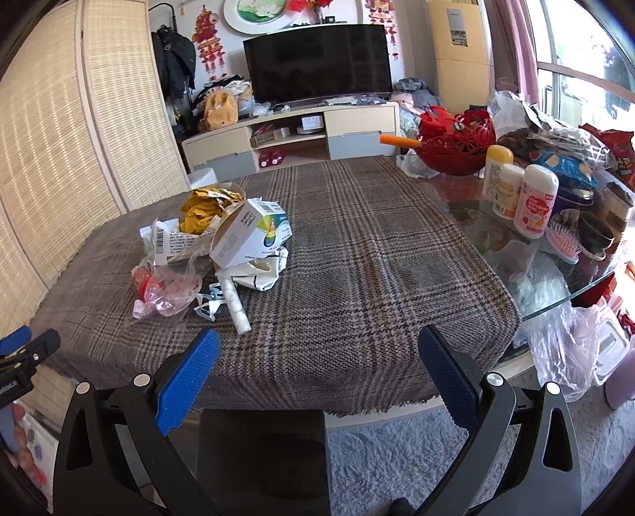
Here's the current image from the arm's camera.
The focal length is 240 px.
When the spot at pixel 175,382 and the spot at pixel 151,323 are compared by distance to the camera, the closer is the spot at pixel 175,382.
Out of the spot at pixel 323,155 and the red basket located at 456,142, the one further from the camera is the spot at pixel 323,155.
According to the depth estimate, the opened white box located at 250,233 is 0.212 m from the camera.
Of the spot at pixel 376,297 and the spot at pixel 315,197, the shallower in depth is the spot at pixel 376,297.
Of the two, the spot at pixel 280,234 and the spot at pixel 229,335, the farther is the spot at pixel 280,234.
